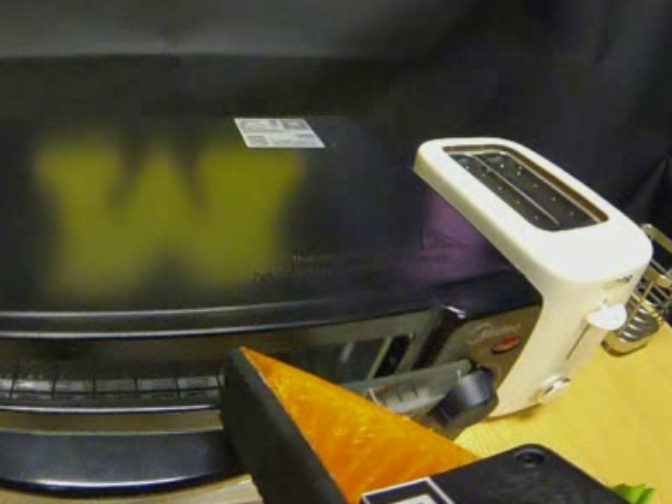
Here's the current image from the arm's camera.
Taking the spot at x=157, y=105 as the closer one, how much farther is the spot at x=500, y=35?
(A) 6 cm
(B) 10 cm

(B)

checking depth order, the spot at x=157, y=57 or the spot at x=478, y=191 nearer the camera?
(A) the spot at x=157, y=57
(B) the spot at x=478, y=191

(B)

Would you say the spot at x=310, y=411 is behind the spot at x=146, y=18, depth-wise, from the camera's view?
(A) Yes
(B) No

(B)

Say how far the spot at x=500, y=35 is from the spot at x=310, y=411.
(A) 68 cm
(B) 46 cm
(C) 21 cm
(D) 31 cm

(A)

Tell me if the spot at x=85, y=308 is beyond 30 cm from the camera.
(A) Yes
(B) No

(B)

